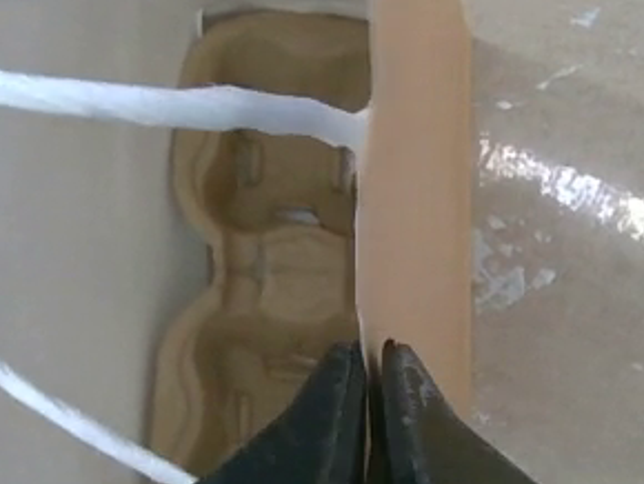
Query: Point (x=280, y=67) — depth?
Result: The range from the camera to point (x=280, y=67) is 361 mm.
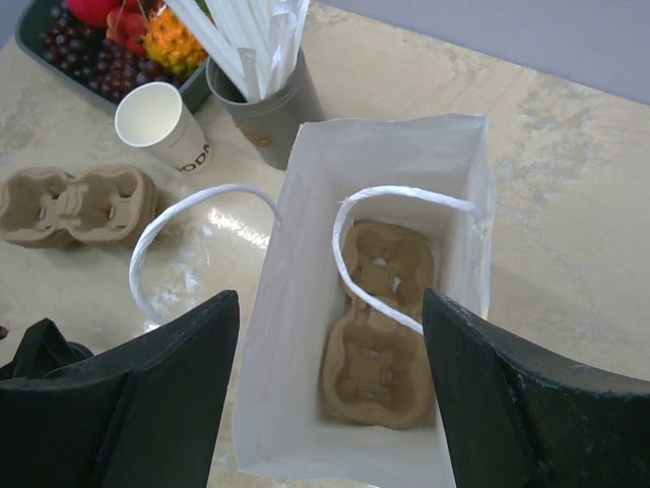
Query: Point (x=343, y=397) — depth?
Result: The range from the camera to point (x=343, y=397) is 380 mm.
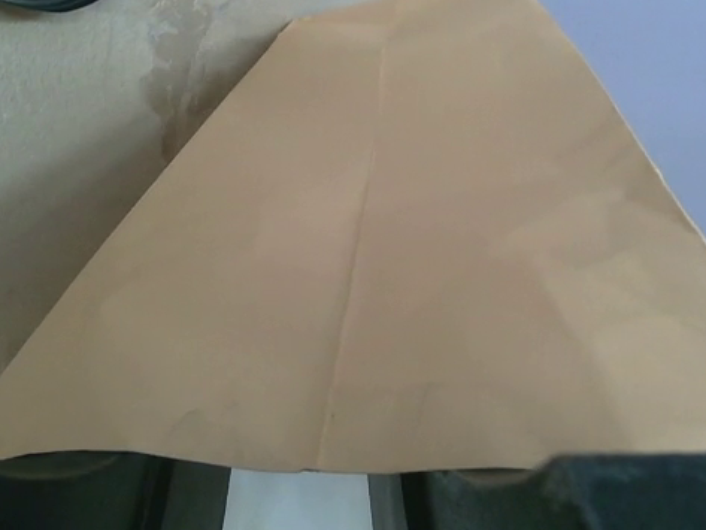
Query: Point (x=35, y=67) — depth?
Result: The range from the camera to point (x=35, y=67) is 180 mm.
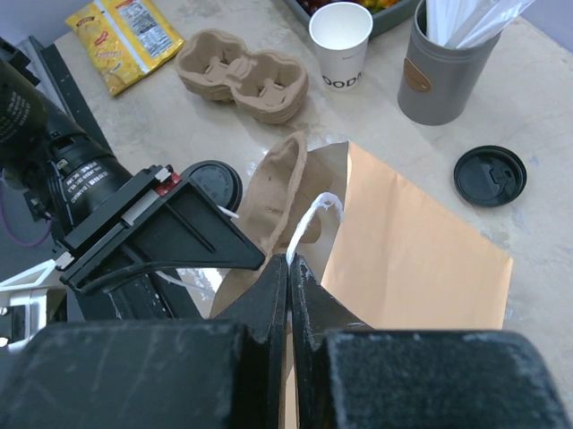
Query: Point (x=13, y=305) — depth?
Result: The range from the camera to point (x=13, y=305) is 223 mm.
